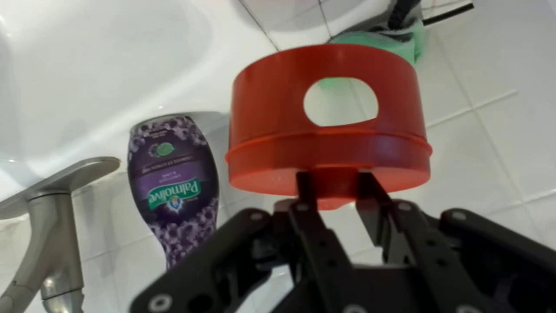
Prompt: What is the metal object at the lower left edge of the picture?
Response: A faucet

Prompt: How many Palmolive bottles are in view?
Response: There is one Palmolive bottle.

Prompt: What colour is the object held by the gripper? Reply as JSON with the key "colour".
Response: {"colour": "red"}

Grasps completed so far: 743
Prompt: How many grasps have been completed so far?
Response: 743 grasps

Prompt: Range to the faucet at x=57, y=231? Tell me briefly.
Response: Depth: 18.3 inches.

